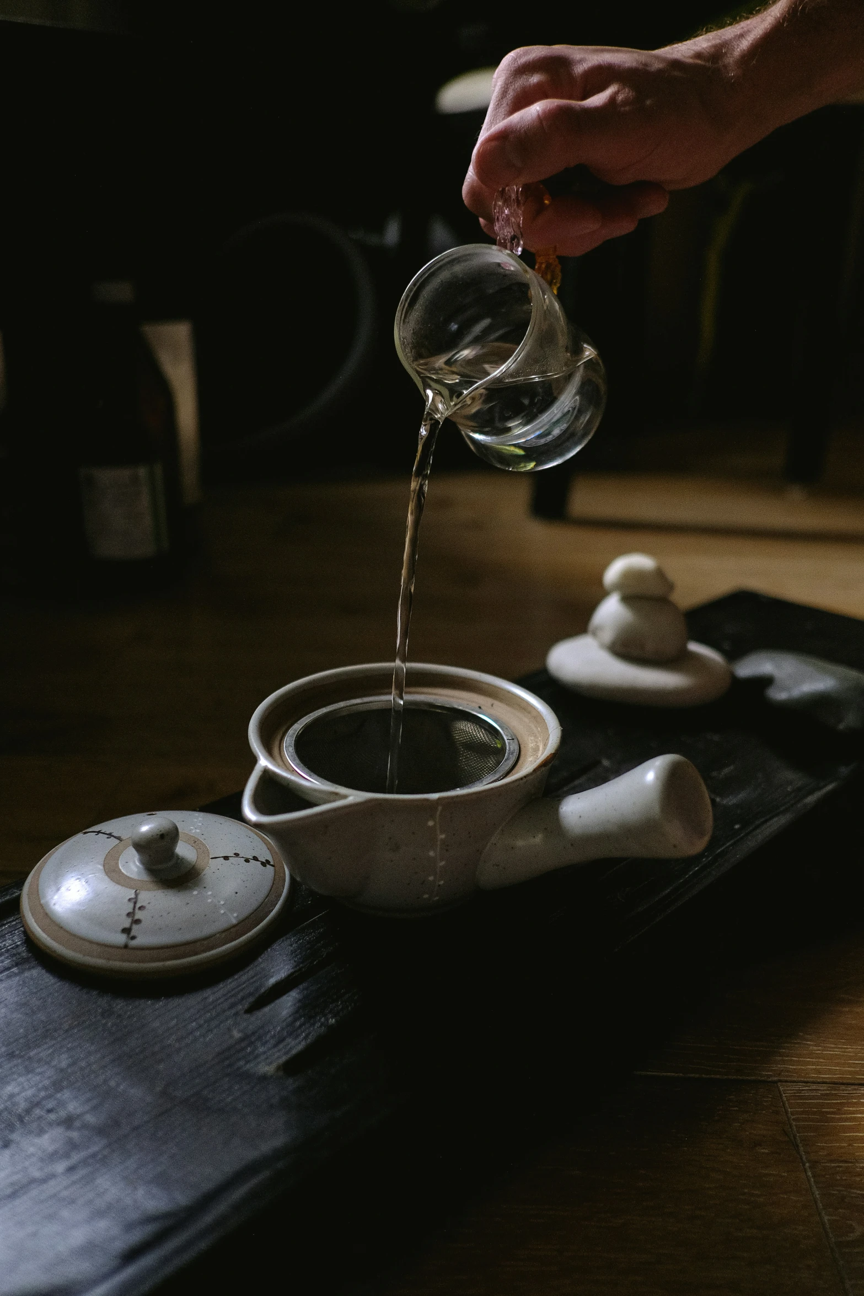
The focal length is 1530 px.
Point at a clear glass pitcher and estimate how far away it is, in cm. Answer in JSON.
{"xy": [499, 358], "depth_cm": 59.4}
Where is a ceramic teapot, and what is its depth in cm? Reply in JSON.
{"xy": [456, 818], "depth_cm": 45.6}
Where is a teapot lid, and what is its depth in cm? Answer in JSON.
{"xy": [156, 893], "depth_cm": 47.6}
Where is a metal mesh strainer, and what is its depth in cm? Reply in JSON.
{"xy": [421, 752], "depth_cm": 53.0}
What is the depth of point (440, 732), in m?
0.528
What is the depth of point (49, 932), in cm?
46.4
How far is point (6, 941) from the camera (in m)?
0.470
